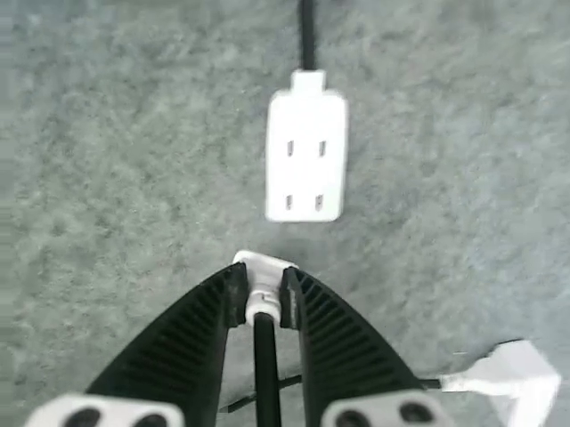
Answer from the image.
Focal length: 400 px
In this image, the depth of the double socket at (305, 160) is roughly 15 cm.
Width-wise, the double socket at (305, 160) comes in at 3 cm.
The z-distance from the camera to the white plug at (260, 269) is 14 cm.
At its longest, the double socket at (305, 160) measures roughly 6 cm.
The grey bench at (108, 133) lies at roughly 16 cm from the camera.
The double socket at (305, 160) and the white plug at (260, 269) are 4 cm apart.
